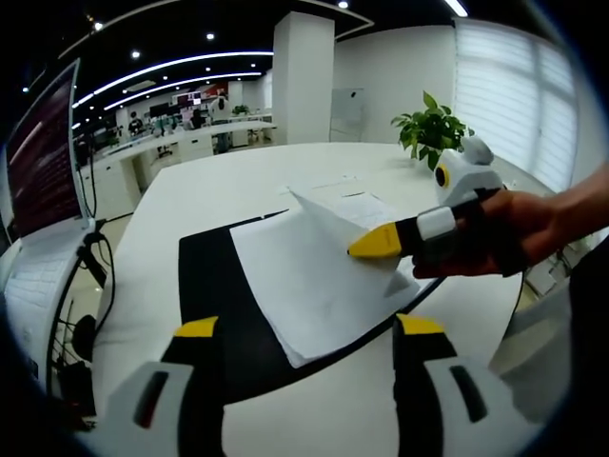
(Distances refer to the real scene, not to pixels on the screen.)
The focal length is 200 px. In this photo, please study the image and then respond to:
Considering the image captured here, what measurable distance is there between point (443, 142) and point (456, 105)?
1927 millimetres

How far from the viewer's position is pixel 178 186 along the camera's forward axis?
1.932 feet

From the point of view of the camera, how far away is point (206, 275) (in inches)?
11.04

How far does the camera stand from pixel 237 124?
250.6cm

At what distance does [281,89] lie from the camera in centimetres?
239.0

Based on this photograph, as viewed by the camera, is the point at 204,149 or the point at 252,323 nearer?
the point at 252,323

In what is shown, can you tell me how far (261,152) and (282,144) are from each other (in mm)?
2153

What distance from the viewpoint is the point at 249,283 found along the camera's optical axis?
275mm

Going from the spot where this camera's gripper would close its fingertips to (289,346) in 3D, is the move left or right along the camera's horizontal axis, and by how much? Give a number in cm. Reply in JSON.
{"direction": "left", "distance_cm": 2.3}

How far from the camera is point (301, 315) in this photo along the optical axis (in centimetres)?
23.2

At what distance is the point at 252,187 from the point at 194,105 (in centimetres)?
485.5

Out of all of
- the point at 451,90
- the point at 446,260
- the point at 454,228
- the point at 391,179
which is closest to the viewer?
the point at 454,228

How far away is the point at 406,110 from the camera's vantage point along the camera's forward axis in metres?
2.181

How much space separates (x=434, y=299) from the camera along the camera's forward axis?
0.817 ft

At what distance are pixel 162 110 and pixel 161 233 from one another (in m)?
5.689

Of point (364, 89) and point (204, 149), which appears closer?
point (204, 149)

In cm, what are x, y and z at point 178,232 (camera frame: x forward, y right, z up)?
(37.0, -27.8, -0.9)

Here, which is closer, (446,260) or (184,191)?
(446,260)

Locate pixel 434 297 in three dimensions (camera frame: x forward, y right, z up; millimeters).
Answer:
(252, 197, -107)

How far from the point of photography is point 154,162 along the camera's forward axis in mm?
3736

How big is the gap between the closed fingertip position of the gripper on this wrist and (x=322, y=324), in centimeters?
12.1

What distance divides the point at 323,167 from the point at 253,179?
0.273 meters

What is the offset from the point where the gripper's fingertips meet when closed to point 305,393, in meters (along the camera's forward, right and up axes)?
(0.038, -0.005, -0.111)

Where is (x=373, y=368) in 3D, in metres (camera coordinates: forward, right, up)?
(0.175, 0.074, -0.157)

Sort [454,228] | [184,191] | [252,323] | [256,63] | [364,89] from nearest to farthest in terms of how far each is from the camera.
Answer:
[454,228] → [252,323] → [184,191] → [364,89] → [256,63]

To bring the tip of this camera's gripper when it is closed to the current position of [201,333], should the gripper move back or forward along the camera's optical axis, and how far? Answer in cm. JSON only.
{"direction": "back", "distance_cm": 3.8}

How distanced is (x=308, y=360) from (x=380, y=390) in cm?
8.8
